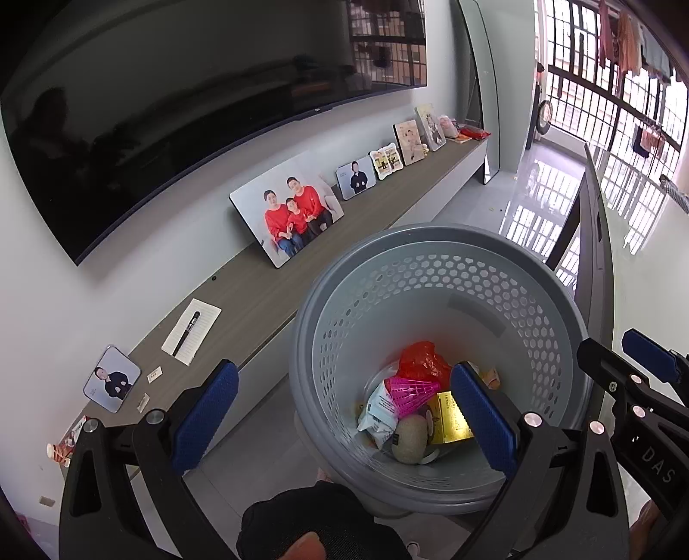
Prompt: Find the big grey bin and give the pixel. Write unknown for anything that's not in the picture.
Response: <435, 259>

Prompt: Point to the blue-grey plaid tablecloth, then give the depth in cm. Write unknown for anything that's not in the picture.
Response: unknown

